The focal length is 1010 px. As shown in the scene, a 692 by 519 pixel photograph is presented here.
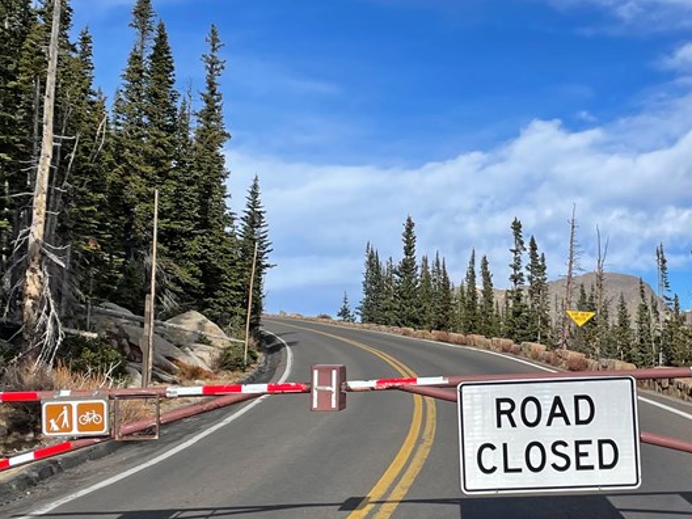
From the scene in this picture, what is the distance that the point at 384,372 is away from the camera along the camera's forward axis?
37.7m

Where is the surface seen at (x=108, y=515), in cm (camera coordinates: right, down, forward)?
(-234, 256, 1052)

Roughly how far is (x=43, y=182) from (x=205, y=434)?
1175 centimetres

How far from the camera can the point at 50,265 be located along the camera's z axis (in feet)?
114

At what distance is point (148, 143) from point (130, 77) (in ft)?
66.1

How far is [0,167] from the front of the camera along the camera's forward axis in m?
33.4

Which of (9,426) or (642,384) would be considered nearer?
(9,426)

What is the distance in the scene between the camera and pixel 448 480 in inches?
468

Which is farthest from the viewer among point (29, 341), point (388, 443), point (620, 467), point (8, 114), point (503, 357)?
point (503, 357)

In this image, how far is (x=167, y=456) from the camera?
15.9 metres

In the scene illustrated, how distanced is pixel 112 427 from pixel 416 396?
49.7 feet

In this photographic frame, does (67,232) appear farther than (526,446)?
Yes

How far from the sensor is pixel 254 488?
1189cm

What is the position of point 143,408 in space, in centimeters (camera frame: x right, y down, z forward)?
(-440, 330, 2316)

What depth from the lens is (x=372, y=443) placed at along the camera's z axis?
15878mm

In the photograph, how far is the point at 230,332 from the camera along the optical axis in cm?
5847

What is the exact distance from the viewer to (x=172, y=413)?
22943mm

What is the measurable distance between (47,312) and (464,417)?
22.6m

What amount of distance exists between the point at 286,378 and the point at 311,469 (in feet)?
85.2

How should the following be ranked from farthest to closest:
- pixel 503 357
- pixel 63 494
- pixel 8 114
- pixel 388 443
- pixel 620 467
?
1. pixel 503 357
2. pixel 8 114
3. pixel 388 443
4. pixel 63 494
5. pixel 620 467

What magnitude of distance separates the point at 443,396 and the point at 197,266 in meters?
35.4

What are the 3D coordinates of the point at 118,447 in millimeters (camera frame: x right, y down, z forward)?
(-3758, 3169, 17670)

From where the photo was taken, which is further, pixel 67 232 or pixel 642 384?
pixel 67 232
